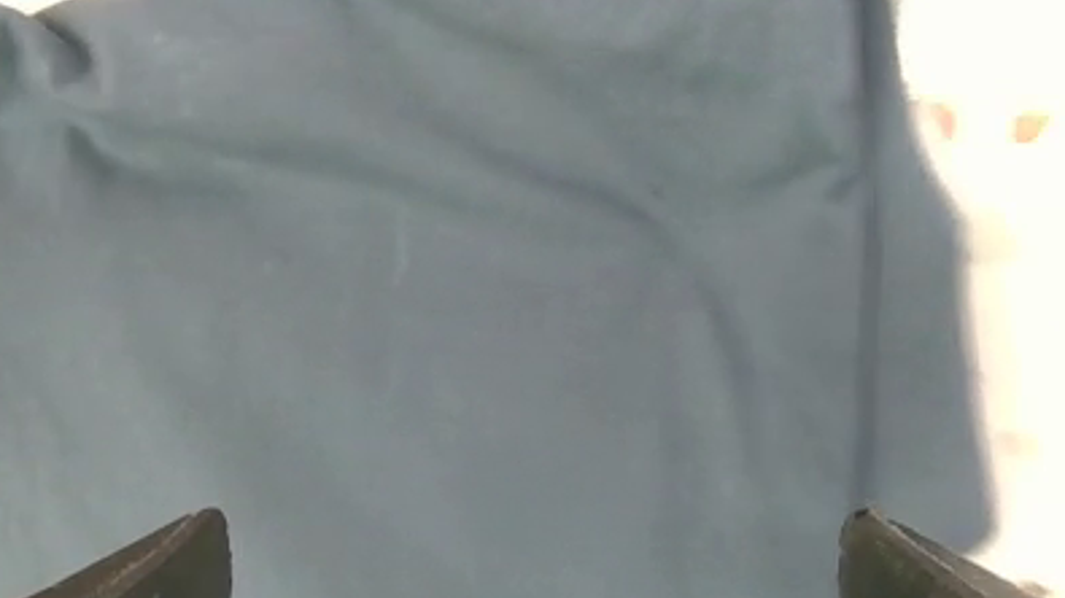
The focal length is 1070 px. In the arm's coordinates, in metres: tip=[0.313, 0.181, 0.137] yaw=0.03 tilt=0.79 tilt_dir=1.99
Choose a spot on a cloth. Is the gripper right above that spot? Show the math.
Cloth: pixel (494, 249)
Going straight down, the gripper lands at: (715, 413)
Gap right in the image ≈ -0.058 m
Gap up in the image ≈ 0.041 m
Image right, in the arm's axes = (cos(yaw), sin(yaw)) = (cos(0.03), sin(0.03)) = (1.000, 0.030)
Image up, in the arm's axes = (-sin(yaw), cos(yaw)) = (-0.030, 1.000)
Move = gap right × image right + gap up × image up = -0.058 × (1.000, 0.030) + 0.041 × (-0.030, 1.000) = (-0.059, 0.039) m
New position = tip + move = (0.313, 0.181) + (-0.059, 0.039) = (0.254, 0.220) m
Length of the move = √((-0.059)² + 0.039²) = 0.071 m
Lined up (within 0.02 m)? 0.071 ≥ 0.02, so no
